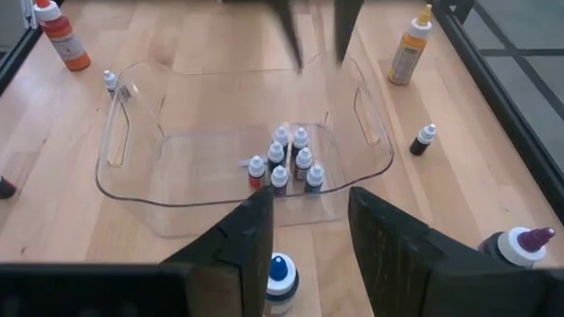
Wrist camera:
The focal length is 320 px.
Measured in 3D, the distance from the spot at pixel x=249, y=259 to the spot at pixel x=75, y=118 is 17.9 in.
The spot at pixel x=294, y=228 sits 13.7 in from the camera.
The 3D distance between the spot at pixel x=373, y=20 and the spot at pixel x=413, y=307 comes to 24.7 in.
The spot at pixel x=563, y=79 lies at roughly 77.2 in from the camera.
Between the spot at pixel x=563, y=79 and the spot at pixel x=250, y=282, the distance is 103.9 in.
